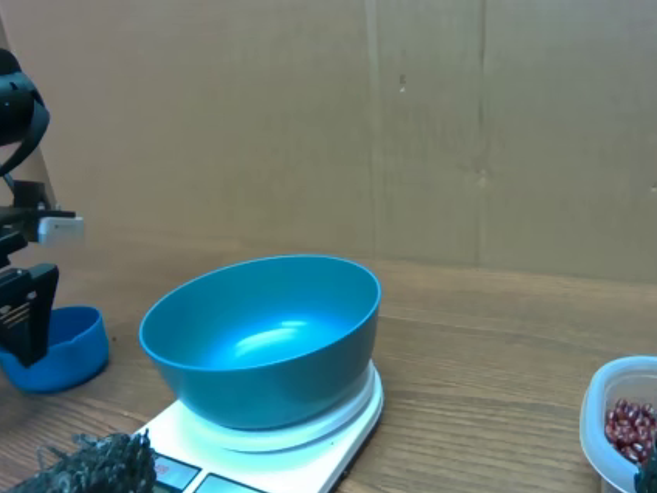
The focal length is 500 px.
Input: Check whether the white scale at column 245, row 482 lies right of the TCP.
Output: No
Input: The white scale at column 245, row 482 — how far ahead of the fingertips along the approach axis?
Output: 15.7 centimeters
